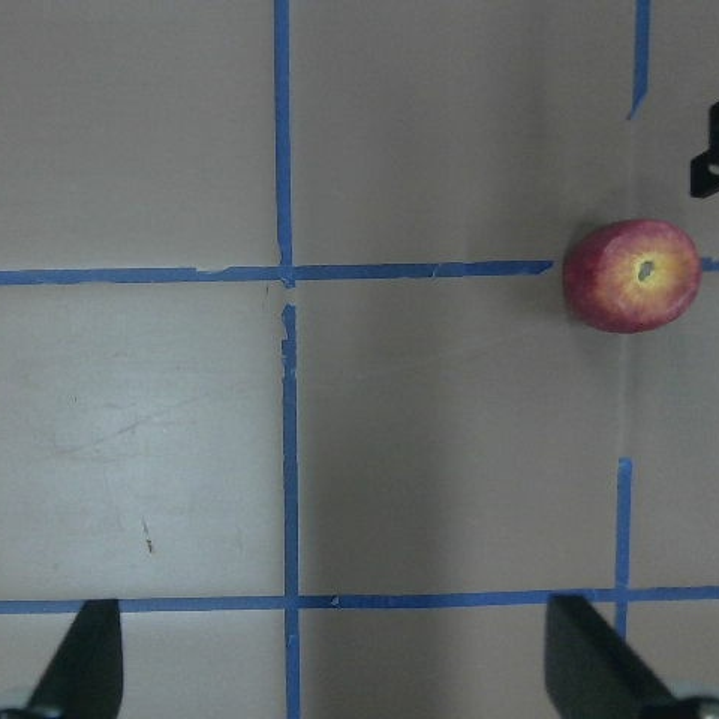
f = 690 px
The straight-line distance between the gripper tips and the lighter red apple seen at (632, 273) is 13.8 inches.
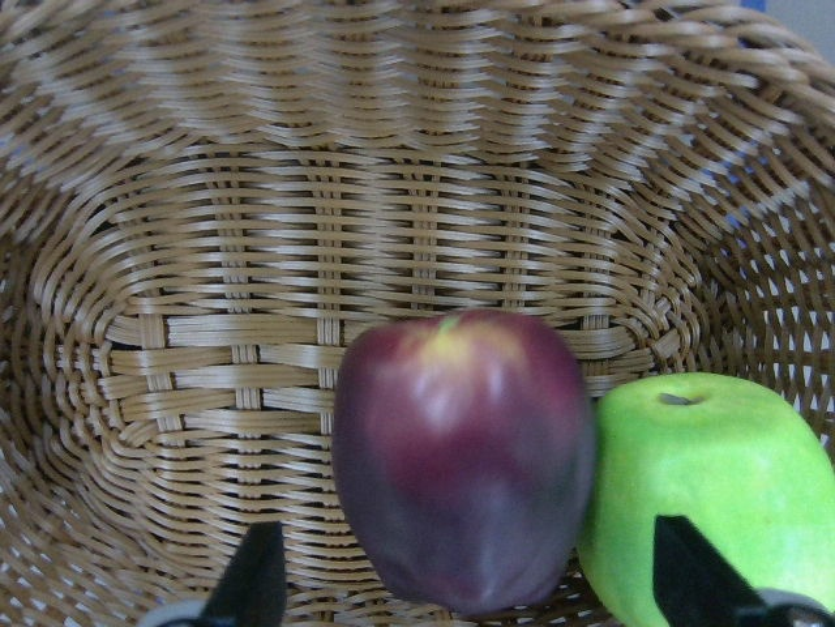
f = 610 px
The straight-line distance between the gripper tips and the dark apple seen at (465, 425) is 1.1 inches.
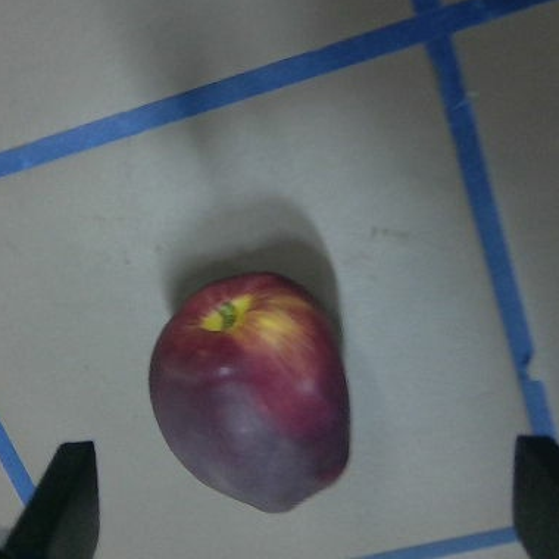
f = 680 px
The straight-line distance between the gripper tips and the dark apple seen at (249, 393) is 3.0 inches.
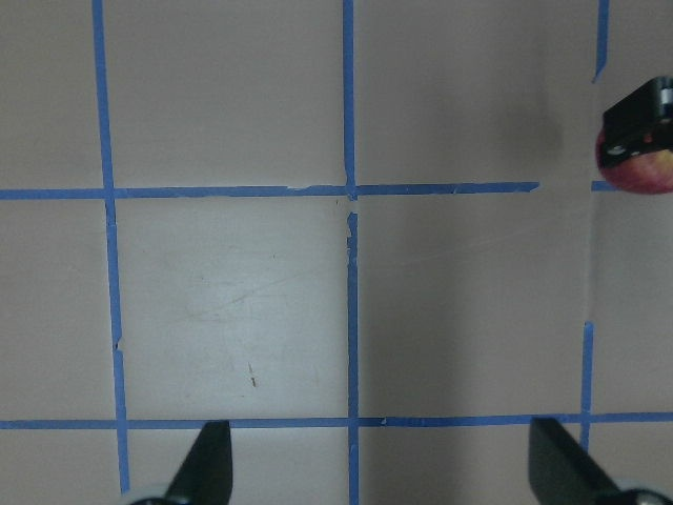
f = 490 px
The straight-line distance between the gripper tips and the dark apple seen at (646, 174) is 13.5 inches.
